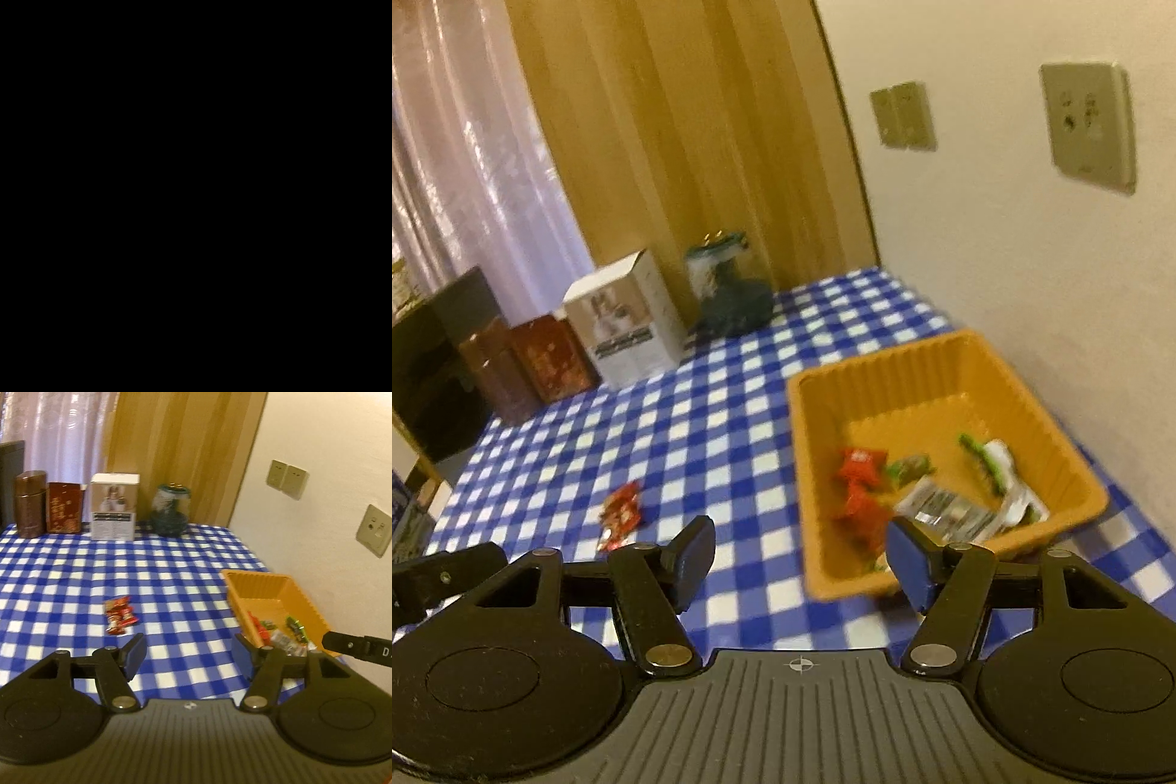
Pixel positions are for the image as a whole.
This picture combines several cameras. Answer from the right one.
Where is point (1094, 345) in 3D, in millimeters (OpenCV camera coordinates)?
(256, -42, 309)

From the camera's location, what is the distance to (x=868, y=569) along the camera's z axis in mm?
323

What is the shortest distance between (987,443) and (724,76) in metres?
0.68

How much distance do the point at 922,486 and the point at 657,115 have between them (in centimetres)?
68.7

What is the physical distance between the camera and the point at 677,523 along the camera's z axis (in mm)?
436

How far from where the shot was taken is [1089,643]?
0.162ft

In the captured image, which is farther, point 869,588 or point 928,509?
point 928,509

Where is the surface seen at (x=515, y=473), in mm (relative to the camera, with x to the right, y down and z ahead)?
(-423, 120, 608)

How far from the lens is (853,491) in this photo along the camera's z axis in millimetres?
352

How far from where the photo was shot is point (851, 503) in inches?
13.27

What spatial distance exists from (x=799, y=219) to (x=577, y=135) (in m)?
0.42

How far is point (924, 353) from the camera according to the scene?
456 mm

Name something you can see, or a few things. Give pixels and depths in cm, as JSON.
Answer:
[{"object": "orange ribbed plastic tray", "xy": [947, 374], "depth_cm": 46.1}]

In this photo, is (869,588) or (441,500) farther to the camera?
(441,500)

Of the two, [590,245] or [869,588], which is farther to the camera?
[590,245]

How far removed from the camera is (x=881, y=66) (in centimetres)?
48.1

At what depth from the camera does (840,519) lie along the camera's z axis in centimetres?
33.1

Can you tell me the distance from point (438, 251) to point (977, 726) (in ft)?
6.42
